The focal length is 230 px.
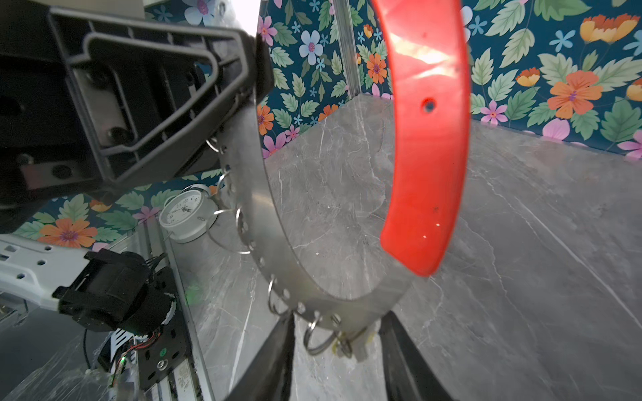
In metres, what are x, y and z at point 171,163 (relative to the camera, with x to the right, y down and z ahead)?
(-0.073, -0.012, 0.098)

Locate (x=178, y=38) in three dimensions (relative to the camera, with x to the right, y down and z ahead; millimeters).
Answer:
(-56, -51, 79)

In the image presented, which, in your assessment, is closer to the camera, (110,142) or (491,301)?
(110,142)

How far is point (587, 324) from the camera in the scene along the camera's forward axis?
0.260 meters

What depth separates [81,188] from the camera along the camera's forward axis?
0.098m

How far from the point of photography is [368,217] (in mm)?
437

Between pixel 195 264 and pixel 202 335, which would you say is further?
pixel 195 264

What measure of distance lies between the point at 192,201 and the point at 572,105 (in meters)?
0.814

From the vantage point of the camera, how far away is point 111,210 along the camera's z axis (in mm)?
548

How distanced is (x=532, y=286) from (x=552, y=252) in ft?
0.206

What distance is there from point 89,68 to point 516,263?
1.460 ft

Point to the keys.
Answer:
(348, 343)

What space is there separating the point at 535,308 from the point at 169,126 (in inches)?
15.84

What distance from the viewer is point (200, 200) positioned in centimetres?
52.0

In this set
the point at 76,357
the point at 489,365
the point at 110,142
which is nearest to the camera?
the point at 110,142

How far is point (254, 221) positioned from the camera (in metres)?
0.091

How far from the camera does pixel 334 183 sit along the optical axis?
52.4cm

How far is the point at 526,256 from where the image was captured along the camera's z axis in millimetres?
325
